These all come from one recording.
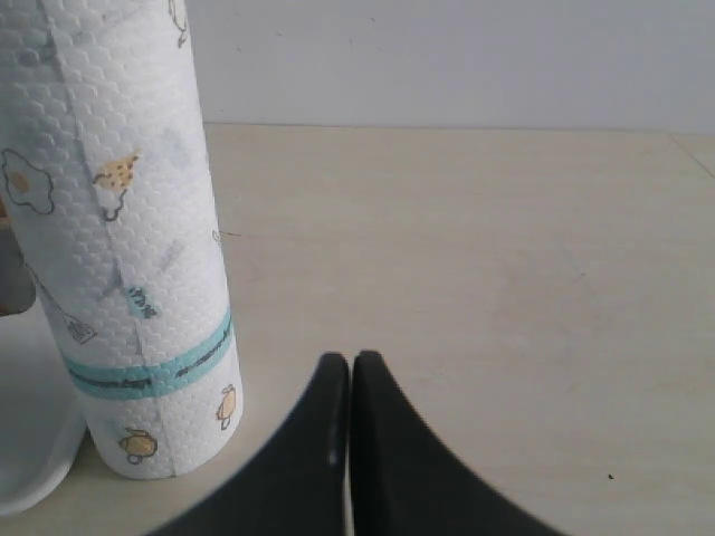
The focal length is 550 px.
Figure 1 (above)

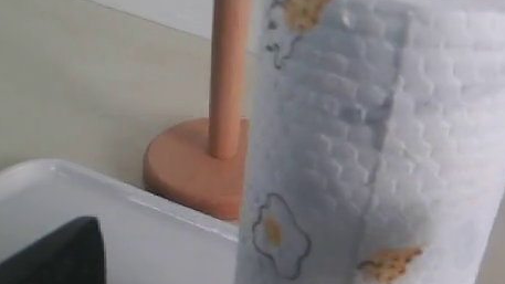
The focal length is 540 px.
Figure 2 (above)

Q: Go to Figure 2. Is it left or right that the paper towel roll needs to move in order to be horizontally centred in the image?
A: left
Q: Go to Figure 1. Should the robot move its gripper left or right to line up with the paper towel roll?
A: left
